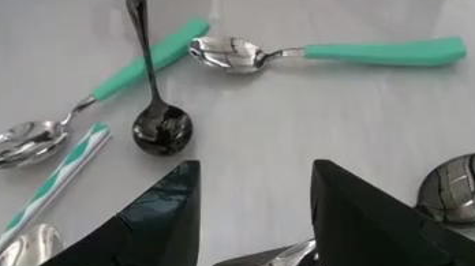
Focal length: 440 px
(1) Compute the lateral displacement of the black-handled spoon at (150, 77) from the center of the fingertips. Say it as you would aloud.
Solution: left by fifty-six millimetres
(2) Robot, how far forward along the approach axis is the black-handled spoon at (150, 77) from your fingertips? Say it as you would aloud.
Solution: two hundred thirteen millimetres
